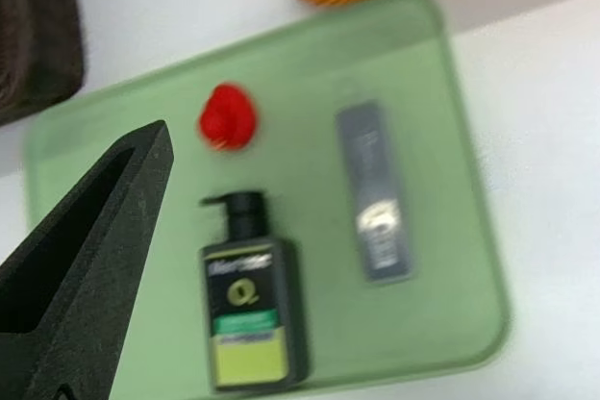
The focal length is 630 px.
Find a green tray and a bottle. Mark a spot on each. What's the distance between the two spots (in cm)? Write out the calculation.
Green tray: at (412, 328), depth ≈ 42.0 cm
Bottle: at (251, 272), depth ≈ 42.7 cm
Difference across the image ≈ 11.6 cm
Depth difference = 42.7 − 42.0 = 0.7 cm
Distance = √(difference across the image² + depth difference²) = √(11.6² + 0.7²) = 11.6 cm
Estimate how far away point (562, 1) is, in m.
0.424
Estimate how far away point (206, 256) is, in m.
0.441
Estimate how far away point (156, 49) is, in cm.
52.9
